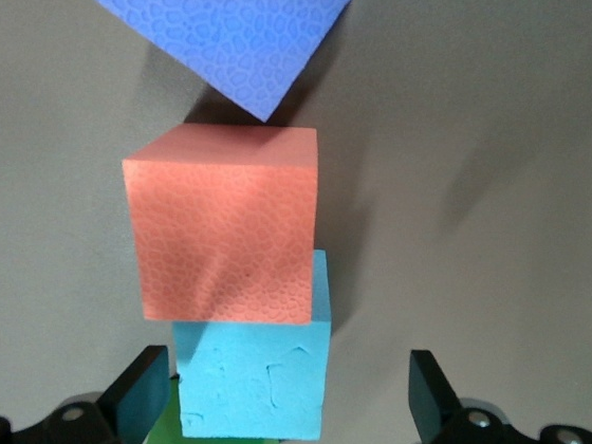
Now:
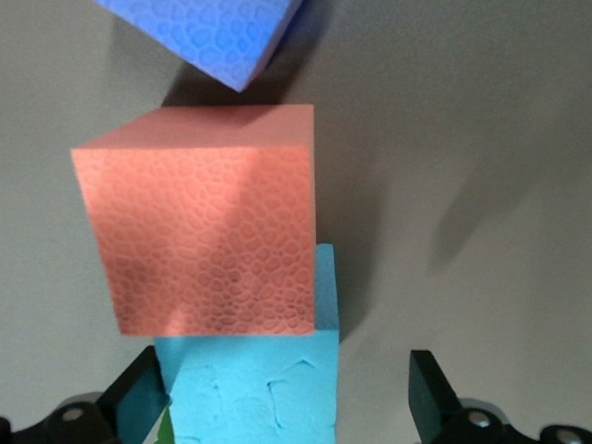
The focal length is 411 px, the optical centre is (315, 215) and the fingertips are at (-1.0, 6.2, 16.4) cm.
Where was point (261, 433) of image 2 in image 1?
[257, 412]
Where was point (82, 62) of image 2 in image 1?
[117, 80]
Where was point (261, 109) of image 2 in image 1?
[273, 130]
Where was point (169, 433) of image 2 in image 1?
[176, 410]
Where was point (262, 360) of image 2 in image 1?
[264, 345]
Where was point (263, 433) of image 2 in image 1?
[259, 412]
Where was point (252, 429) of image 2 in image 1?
[249, 408]
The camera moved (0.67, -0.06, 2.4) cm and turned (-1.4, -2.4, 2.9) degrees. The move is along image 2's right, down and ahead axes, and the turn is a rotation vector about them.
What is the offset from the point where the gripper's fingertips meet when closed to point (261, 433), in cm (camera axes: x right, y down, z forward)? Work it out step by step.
Match in image 1: (257, 412)
Lens distortion: small
Without the rotation = (257, 412) rotated by (1.4, 2.4, -2.9) degrees = (285, 401)
Parallax in y = 401 - 433 = -32 px
Pixels from centre = 401 - 215 = 186 px
Depth = (focal length * move down - pixels from centre * move ahead) / parallax = (411 * (-0.06) - 186 * 2.4) / (-32) = (-24.66 - 446.4) / (-32) = -471.06 / (-32) = 14.7 cm
Right of the camera = (x - centre x) * depth / focal length = (261 - 315) * 14.7 / 411 = -1.9 cm
Down from the camera = (y - centre y) * depth / focal length = (433 - 215) * 14.7 / 411 = 7.8 cm
Offset = (right, down, depth) - fingertips = (-1.9, 7.8, 14.7) - (-1.0, 6.2, 16.4) = (-0.9, 1.6, -1.7) cm
Would closing now pinch that exact spot? maybe
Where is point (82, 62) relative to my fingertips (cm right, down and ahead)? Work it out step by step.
Match in image 1: (117, 80)
Lens distortion: small
Without the rotation = (117, 80) rotated by (1.4, 2.4, -2.9) degrees = (130, 81)
Parallax in x = 130 - 82 = 48 px
Pixels from centre = 130 - 315 = -185 px
Depth = (focal length * move right - pixels from centre * move ahead) / parallax = (411 * 0.67 - (-185) * 2.4) / 48 = (275.37 - (-444)) / 48 = 719.37 / 48 = 15.0 cm
Right of the camera: about -8.6 cm
Down from the camera: about -5.7 cm
Offset = (right, down, depth) - fingertips = (-8.6, -5.7, 15.0) - (-1.0, 6.2, 16.4) = (-7.6, -11.9, -1.4) cm
Would closing now pinch that exact spot? no
